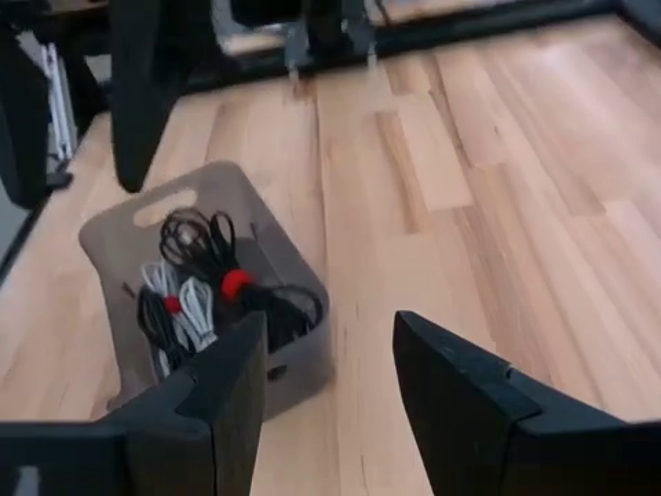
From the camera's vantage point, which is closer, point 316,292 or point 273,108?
point 316,292

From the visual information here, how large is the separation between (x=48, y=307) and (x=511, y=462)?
0.436 metres

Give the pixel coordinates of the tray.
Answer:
[117,239]

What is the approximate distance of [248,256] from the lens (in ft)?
1.296

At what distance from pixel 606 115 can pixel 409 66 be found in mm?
237

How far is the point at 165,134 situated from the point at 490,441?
0.584 metres

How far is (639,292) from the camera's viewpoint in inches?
12.83

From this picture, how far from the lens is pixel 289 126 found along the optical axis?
1.767 feet

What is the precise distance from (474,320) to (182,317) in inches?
8.38

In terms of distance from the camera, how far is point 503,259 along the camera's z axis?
36.1 centimetres

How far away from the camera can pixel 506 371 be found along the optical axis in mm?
76

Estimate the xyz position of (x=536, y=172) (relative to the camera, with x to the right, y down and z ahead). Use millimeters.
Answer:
(186, -68, 423)

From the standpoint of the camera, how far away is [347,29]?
606mm

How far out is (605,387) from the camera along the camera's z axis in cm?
28.5

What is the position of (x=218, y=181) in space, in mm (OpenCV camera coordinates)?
(-95, -56, 371)

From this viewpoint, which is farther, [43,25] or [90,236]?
[43,25]

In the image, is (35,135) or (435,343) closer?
(435,343)

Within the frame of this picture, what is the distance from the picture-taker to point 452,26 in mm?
616
